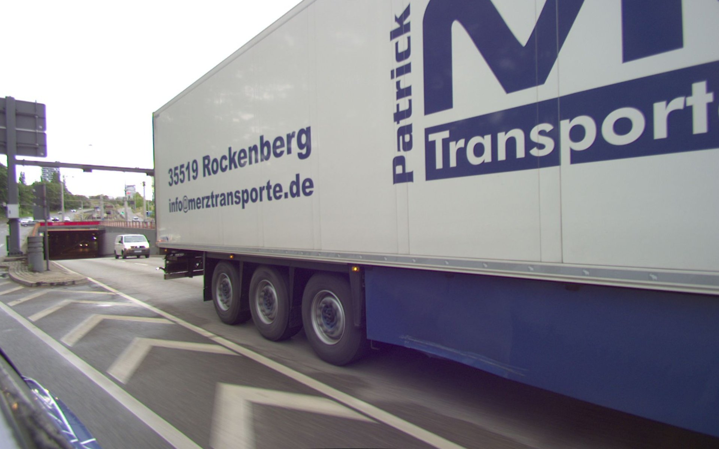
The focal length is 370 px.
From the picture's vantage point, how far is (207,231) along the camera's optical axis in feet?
20.4

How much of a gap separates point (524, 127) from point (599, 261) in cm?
94

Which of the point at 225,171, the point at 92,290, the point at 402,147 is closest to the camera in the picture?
the point at 402,147

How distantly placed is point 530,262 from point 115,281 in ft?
43.3

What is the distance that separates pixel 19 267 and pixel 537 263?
20974mm

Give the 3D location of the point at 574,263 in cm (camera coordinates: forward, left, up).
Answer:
(224, -132, -24)

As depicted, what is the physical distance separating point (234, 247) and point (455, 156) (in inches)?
146

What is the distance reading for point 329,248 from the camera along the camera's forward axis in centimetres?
393

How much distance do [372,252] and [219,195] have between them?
3369 mm

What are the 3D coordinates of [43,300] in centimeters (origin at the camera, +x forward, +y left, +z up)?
(839, 698, -169)

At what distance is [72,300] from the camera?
847 centimetres

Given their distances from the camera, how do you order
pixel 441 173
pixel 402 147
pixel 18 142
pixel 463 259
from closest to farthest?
1. pixel 463 259
2. pixel 441 173
3. pixel 402 147
4. pixel 18 142

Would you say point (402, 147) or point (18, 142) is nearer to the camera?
point (402, 147)

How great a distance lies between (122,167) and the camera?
23.5 meters

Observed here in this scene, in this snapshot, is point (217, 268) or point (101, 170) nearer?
point (217, 268)

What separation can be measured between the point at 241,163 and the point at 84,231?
234 feet

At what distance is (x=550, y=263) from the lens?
231 cm

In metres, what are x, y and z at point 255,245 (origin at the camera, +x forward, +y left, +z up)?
(5.00, 1.31, -0.29)

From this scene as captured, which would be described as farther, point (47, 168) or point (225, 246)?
point (47, 168)

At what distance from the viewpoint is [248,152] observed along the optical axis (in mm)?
5116

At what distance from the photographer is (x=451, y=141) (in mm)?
2866

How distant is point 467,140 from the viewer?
276cm

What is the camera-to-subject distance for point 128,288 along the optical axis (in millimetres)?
10164
